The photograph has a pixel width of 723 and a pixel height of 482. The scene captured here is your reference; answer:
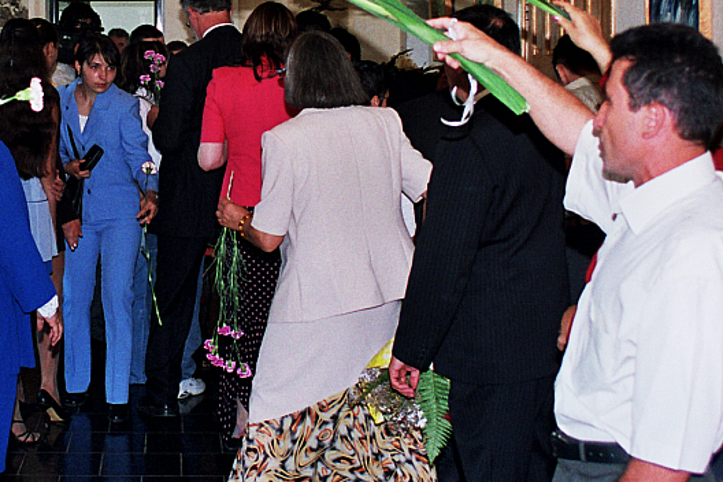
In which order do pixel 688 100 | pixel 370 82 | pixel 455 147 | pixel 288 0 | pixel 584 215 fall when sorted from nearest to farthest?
pixel 688 100 → pixel 584 215 → pixel 455 147 → pixel 370 82 → pixel 288 0

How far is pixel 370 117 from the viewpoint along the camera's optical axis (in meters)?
4.04

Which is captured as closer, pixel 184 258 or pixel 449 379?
pixel 449 379

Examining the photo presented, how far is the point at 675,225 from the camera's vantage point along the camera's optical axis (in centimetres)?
217

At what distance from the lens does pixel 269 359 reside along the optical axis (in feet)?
13.5

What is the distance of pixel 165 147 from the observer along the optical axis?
5.41 metres

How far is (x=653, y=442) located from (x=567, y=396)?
10.3 inches

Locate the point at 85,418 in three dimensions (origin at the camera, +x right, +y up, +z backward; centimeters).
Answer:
(-130, -84, -583)

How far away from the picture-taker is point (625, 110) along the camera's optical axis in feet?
7.30

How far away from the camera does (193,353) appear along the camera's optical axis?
656 centimetres

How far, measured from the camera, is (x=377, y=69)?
5.53 metres

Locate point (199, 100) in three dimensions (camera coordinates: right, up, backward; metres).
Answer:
(-0.71, 0.61, -5.39)

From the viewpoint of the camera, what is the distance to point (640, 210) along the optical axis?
2263 mm

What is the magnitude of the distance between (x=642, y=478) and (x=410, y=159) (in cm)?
211

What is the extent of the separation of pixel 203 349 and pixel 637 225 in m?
4.36

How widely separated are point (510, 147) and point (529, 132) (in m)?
0.09

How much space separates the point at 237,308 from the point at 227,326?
106 millimetres

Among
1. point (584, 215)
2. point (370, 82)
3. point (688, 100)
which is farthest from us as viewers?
point (370, 82)

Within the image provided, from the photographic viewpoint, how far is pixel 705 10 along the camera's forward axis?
4.75 m

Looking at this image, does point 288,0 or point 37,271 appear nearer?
point 37,271

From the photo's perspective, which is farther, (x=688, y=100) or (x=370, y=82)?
(x=370, y=82)

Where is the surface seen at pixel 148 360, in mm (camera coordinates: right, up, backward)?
(-1007, -568, -5874)

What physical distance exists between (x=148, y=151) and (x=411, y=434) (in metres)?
1.99
